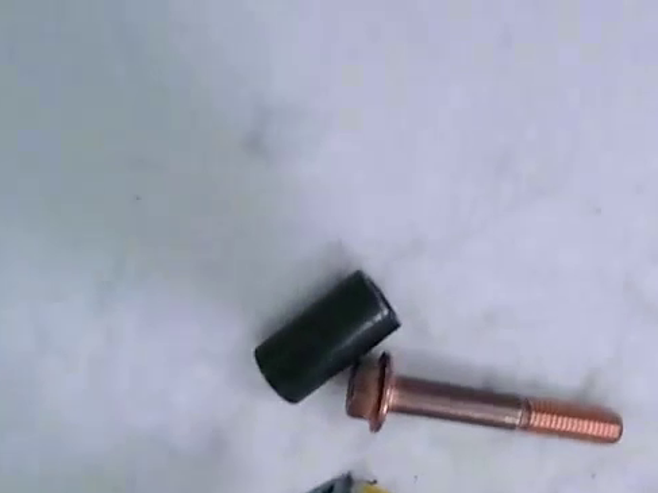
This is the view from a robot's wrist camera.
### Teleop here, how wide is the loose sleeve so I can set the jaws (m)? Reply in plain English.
That'd be about 0.017 metres.

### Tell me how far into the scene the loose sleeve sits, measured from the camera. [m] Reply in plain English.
Roughly 0.133 metres.

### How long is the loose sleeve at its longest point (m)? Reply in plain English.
Somewhere around 0.033 metres.

